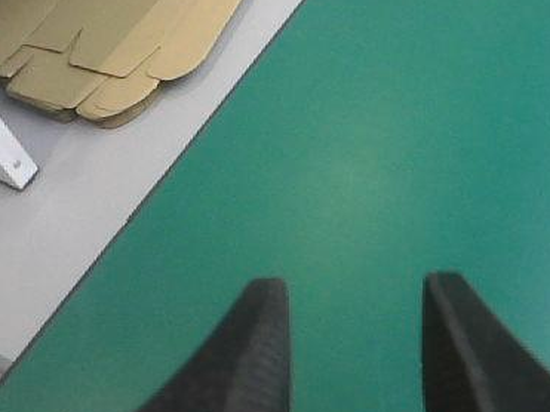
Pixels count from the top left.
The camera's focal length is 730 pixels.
Is the spot at (193, 171) or the spot at (469, 384) the nearer one? Answer in a sentence.
=> The spot at (469, 384) is nearer.
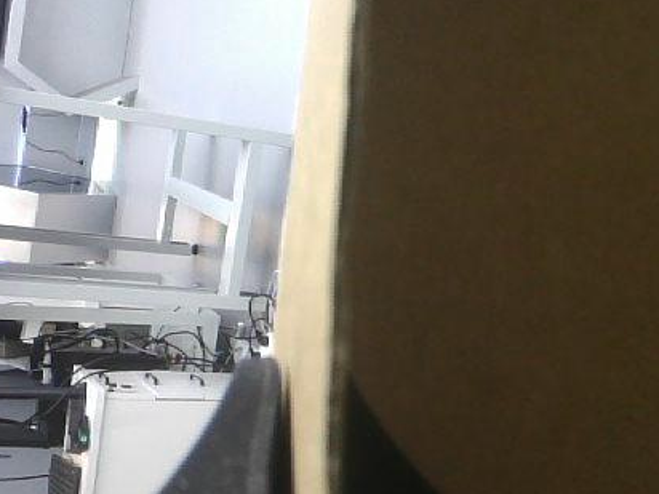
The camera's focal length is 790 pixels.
Is the spot at (221, 386) or the brown box near (547, 181) the nearer one? Answer in a sentence.
=> The brown box near (547, 181) is nearer.
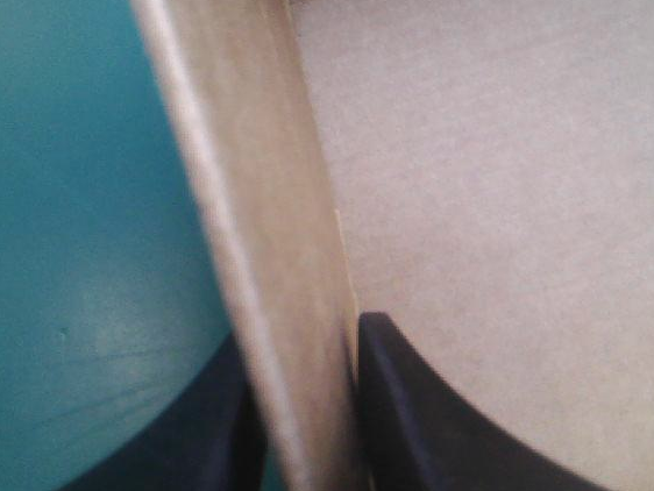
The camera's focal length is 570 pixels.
Is the spot at (441, 263) or the spot at (227, 361) the nearer one? Answer in a sentence.
=> The spot at (227, 361) is nearer.
